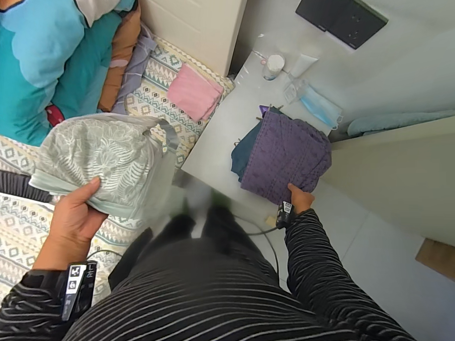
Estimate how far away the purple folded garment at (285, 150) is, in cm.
65.3
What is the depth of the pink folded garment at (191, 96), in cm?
66.7
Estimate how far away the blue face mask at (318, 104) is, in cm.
71.4
